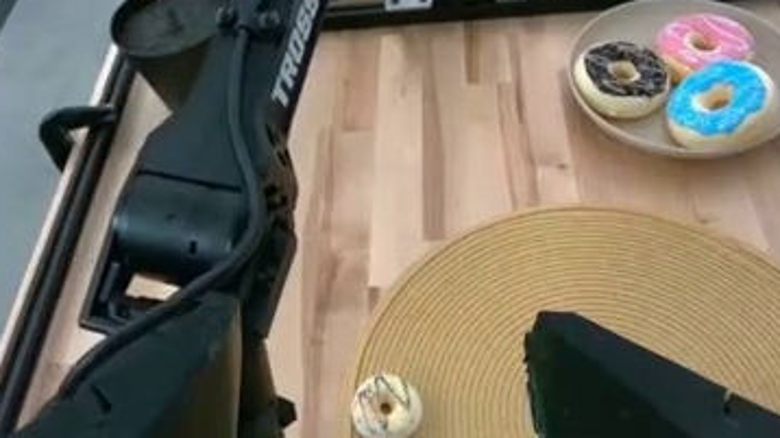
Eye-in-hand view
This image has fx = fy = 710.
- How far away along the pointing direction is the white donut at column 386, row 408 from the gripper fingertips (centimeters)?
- 32.7 cm
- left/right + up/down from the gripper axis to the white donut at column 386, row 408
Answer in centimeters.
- right: 3.2 cm; down: 24.8 cm
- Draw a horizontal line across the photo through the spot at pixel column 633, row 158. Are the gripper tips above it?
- no
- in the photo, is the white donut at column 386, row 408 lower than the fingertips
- yes
